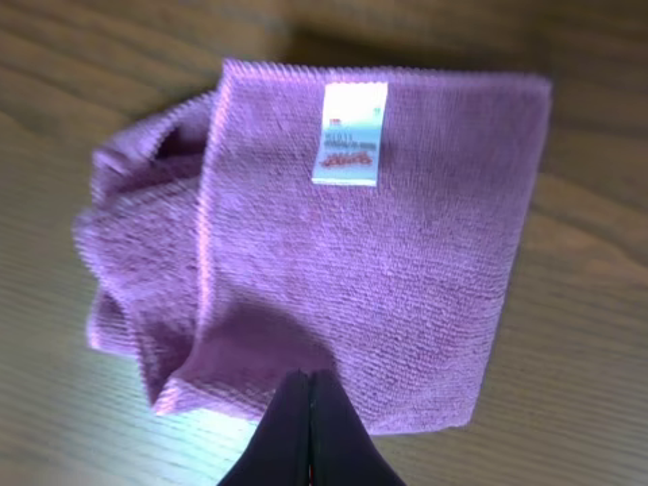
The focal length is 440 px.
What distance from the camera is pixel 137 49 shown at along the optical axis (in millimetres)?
172

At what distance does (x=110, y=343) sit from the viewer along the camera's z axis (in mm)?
183

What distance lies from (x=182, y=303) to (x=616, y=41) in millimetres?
186

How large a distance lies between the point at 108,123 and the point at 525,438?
231 millimetres

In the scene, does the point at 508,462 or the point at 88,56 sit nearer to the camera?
the point at 88,56

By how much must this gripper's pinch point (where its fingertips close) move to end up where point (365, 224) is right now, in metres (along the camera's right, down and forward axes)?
(0.019, -0.041, 0.063)

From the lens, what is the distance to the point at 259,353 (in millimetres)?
164

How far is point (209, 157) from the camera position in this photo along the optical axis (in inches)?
6.12

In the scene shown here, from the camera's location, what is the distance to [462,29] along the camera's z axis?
0.160 metres

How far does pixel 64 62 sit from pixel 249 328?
0.135 m

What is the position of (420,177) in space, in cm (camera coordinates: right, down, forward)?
(3.4, -2.3, 15.6)

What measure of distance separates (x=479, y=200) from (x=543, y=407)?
105mm

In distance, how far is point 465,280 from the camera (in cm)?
16.2

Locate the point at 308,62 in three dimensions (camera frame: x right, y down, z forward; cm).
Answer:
(-0.6, -6.9, 16.8)

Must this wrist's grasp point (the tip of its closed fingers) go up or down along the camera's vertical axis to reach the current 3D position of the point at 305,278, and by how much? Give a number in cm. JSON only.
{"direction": "up", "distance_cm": 2.1}

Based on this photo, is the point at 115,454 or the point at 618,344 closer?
the point at 618,344

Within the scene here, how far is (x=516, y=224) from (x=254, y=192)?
94 mm

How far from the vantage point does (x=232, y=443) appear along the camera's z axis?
22.0cm

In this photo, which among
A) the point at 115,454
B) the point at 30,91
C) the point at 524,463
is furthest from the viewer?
the point at 115,454

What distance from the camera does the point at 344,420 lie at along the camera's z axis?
7.0 cm

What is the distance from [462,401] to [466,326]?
3.4 cm

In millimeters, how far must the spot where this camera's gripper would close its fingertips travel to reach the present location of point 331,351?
73

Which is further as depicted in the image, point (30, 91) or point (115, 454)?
point (115, 454)

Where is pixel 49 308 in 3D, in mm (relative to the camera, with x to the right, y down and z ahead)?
(-136, 32, 209)

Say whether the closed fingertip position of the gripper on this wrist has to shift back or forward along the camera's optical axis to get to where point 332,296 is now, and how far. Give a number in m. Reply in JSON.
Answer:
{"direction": "forward", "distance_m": 0.069}

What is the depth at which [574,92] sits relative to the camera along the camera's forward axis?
16.3cm

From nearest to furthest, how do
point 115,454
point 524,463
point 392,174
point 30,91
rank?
1. point 392,174
2. point 30,91
3. point 524,463
4. point 115,454
